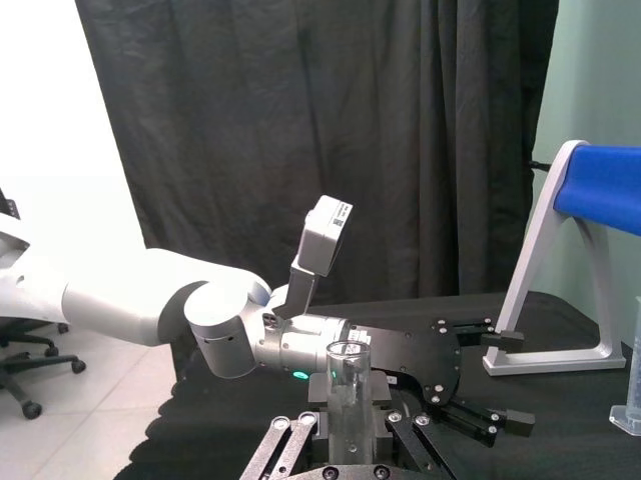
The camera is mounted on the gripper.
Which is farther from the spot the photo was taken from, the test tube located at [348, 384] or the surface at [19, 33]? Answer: the surface at [19, 33]
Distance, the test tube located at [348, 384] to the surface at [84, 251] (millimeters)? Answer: 393 millimeters
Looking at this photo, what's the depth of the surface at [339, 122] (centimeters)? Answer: 112.1 centimeters
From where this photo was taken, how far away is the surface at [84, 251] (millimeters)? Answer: 427 millimeters
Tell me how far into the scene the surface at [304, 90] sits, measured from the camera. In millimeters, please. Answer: 1112 millimeters
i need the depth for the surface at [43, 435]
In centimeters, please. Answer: 153.1 centimeters
